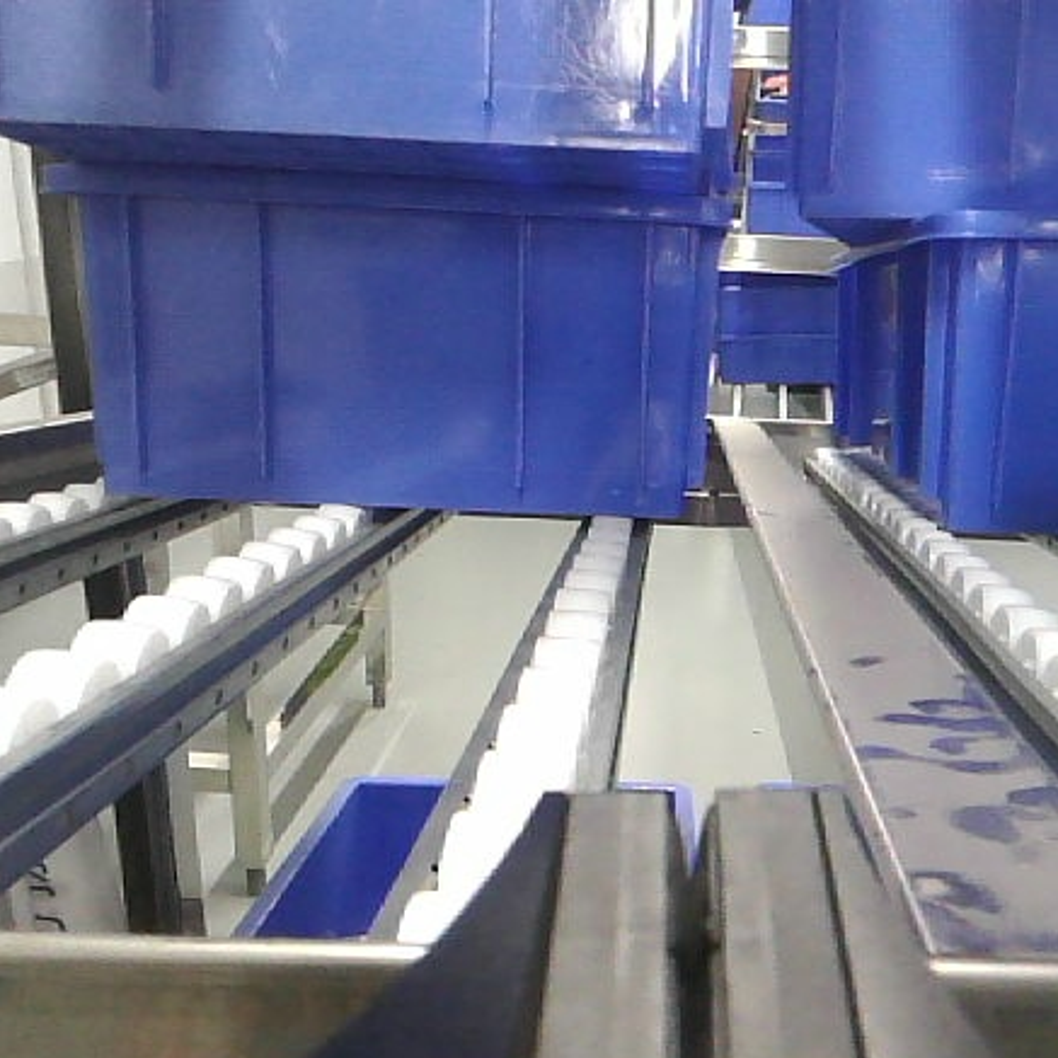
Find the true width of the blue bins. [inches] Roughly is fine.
about 7 inches
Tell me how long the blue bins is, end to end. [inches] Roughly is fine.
about 12 inches
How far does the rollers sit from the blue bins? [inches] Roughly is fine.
about 13 inches
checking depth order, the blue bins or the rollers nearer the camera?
the rollers
